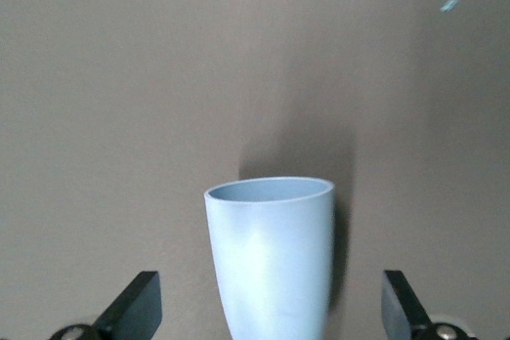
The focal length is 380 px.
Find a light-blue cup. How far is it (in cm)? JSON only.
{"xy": [270, 223], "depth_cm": 20.4}
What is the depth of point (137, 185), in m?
0.281
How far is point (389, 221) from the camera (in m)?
0.268
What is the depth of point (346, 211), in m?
0.270
